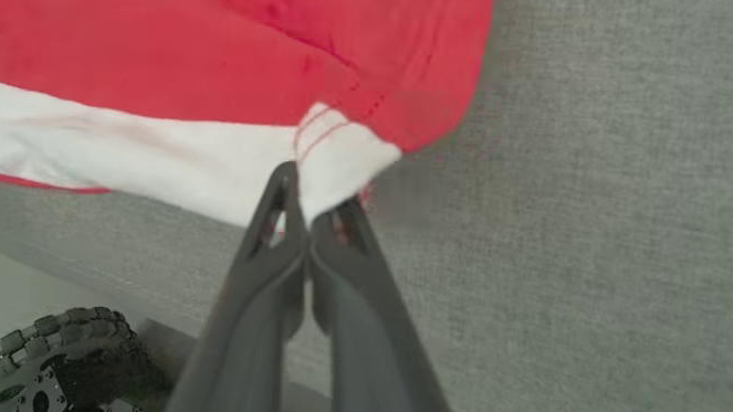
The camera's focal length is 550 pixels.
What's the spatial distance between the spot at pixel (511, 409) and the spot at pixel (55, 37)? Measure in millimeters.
192 mm.
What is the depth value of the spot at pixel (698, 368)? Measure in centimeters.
15.6 cm.
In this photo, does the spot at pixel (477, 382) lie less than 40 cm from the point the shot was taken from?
Yes.
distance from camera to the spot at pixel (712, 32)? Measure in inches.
5.9 in.
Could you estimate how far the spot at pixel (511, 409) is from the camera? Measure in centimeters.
17.6 cm.
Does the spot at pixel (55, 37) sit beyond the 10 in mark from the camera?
No.
